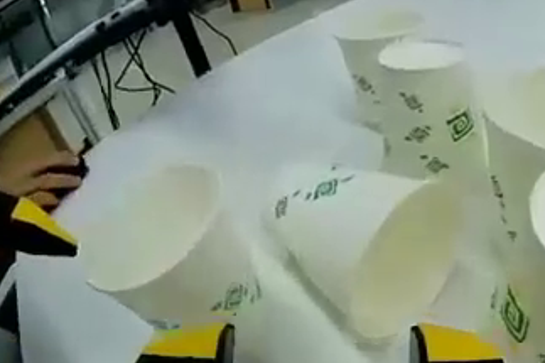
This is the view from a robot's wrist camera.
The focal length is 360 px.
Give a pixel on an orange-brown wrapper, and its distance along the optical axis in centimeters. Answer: This photo doesn't show any orange-brown wrapper.
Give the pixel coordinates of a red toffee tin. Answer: I don't see the red toffee tin anywhere in the frame.
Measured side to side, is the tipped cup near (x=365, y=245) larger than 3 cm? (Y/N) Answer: Y
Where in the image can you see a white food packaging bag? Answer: I don't see any white food packaging bag in this image.
